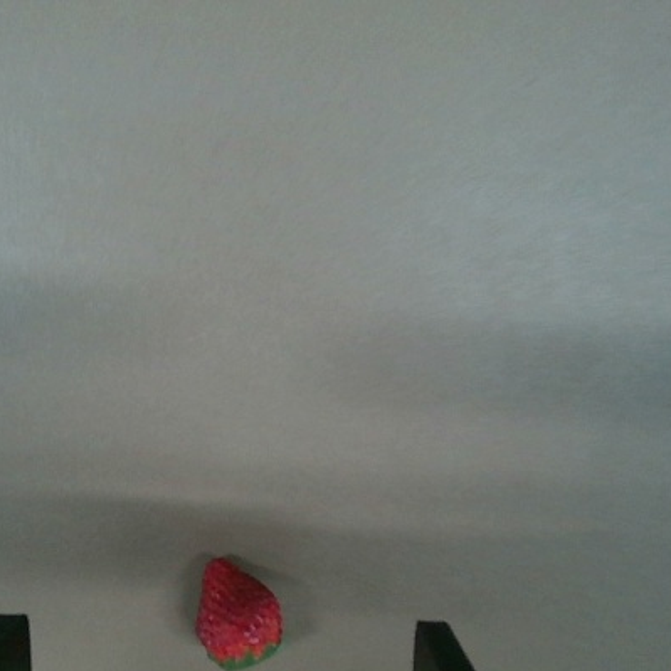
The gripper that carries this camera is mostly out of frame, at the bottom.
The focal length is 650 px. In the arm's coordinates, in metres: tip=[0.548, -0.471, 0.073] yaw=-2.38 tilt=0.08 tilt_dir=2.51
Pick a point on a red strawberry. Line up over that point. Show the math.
Red strawberry: pixel (237, 623)
Where the gripper would land: (233, 546)
Offset right in the image ~ 0.002 m
Offset up in the image ~ -0.020 m
Image right, in the arm's axes = (cos(yaw), sin(yaw)) = (cos(-2.38), sin(-2.38)) = (-0.724, -0.690)
Image up, in the arm's axes = (-sin(yaw), cos(yaw)) = (0.690, -0.724)
Move = offset right * image right + offset up * image up = 0.002 * (-0.724, -0.690) + (-0.020) * (0.690, -0.724) = (-0.015, 0.013) m
Target = tip + move = (0.548, -0.471) + (-0.015, 0.013) = (0.533, -0.458) m
Distance to move = sqrt((-0.015)**2 + 0.013**2) = 0.01985 m
Lined up already (within 0.02 m)? 0.01985 < 0.02, so yes
